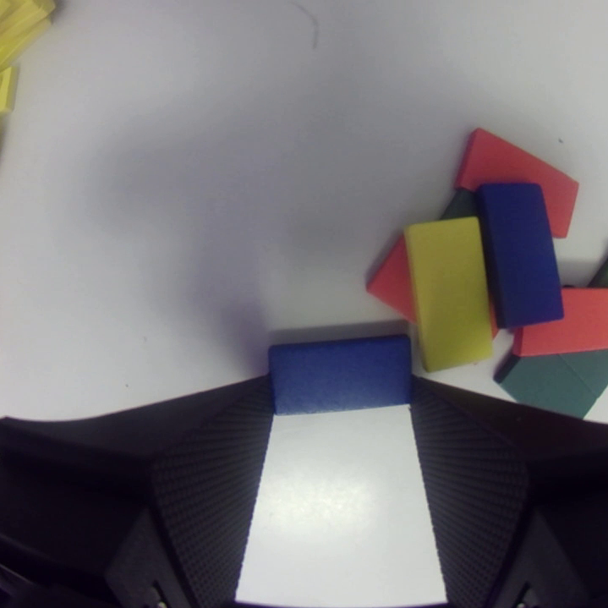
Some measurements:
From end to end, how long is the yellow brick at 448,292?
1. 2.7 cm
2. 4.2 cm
2

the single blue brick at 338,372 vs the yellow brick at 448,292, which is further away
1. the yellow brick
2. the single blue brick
2

